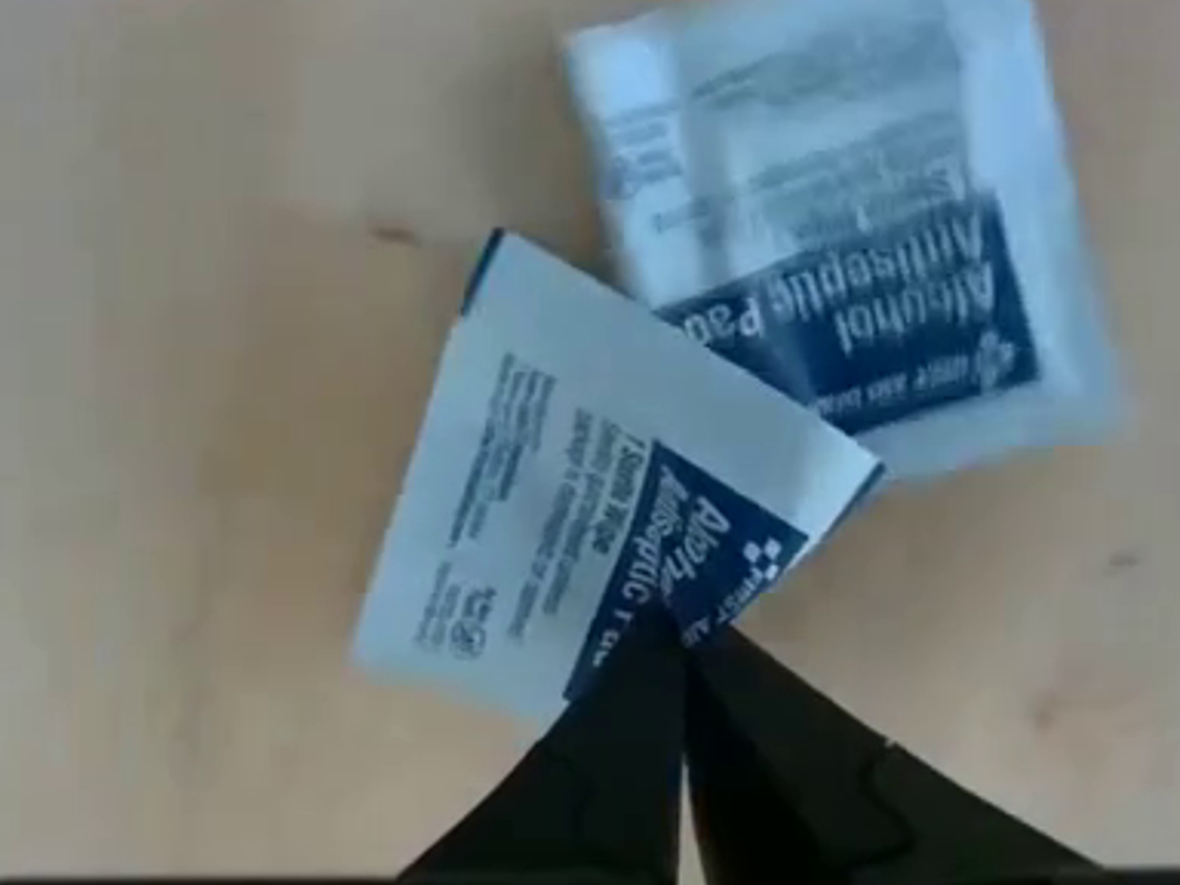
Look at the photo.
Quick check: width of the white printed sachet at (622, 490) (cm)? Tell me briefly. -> 3.8cm or so.
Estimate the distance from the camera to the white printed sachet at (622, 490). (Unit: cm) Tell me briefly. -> Somewhere near 10.3cm.
